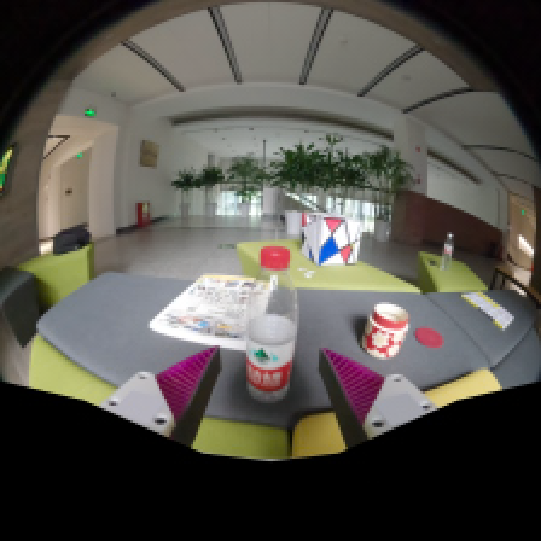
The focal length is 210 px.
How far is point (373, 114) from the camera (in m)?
3.472
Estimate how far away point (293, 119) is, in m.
4.780
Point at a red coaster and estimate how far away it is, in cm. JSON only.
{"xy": [426, 336], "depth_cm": 40.6}
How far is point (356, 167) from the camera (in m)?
3.484
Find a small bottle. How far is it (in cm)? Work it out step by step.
Position in the image: (274, 307)
Edges: (247, 324), (295, 324)
Apparent span = 295 - 247 = 48 px
True span ≈ 5.5 cm
Depth = focal length * true span / apparent span = 210 * 5.5 / 48 = 24.1 cm
